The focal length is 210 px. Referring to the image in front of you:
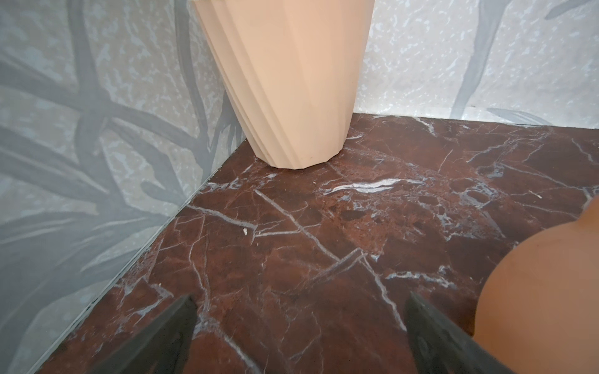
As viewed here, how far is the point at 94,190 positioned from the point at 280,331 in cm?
24.7

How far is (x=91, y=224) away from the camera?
9.29 inches

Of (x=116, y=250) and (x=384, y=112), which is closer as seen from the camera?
(x=116, y=250)

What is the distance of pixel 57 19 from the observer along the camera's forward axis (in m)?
0.19

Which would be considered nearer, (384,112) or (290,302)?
(290,302)

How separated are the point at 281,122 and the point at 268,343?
0.642 ft

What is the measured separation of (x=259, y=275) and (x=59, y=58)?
267 mm

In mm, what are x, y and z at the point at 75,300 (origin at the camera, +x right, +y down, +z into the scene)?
(-245, 118, 230)

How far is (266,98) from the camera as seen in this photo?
0.716ft

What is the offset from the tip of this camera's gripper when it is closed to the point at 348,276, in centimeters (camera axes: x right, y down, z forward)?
(4.5, 2.6, 9.4)

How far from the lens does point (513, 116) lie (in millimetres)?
349

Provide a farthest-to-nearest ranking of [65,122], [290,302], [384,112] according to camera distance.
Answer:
[384,112] → [65,122] → [290,302]

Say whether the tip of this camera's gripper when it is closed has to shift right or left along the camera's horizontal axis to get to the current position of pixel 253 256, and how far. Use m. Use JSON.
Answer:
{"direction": "left", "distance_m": 0.045}

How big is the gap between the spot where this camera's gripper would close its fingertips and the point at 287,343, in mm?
88

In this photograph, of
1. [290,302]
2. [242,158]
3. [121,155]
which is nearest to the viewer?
[290,302]

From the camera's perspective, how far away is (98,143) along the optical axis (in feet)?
0.76

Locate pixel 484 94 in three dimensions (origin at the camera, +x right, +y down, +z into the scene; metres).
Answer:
(0.313, -0.143, 0.351)

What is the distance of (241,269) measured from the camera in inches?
8.01

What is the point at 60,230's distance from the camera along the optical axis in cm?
21.3

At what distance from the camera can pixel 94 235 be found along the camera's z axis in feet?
0.79

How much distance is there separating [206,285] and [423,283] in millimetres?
194

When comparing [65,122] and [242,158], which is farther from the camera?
[242,158]

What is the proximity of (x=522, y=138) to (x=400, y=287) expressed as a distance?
0.30 meters

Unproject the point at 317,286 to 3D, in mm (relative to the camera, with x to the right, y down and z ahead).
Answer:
(17, 83, 185)

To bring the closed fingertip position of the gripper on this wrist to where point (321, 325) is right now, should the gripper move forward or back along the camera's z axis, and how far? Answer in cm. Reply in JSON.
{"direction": "forward", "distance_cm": 6.9}

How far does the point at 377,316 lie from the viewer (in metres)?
0.17

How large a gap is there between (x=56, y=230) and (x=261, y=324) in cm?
22.7
